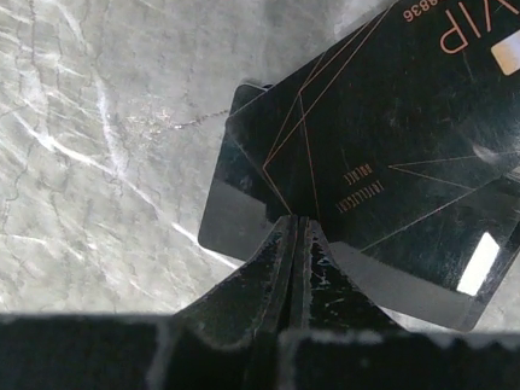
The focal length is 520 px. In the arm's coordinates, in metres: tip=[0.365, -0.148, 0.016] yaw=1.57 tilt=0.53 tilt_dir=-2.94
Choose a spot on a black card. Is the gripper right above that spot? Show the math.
Black card: at (443, 95)
Spot straight below the gripper: (305, 219)
Error right in the picture ≈ 0.036 m
Error up in the picture ≈ 0.039 m
Picture right, in the arm's axes = (cos(yaw), sin(yaw)) = (cos(1.57), sin(1.57)) = (0.001, 1.000)
Picture up, in the arm's axes = (-sin(yaw), cos(yaw)) = (-1.000, 0.001)
Move = error right · picture right + error up · picture up = 0.036 · (0.001, 1.000) + 0.039 · (-1.000, 0.001) = (-0.039, 0.036) m
Goal = tip + move = (0.365, -0.148) + (-0.039, 0.036) = (0.326, -0.112) m
Distance to move = √((-0.039)² + 0.036²) = 0.053 m
Lined up (within 0.02 m)? 0.053 ≥ 0.02, so no
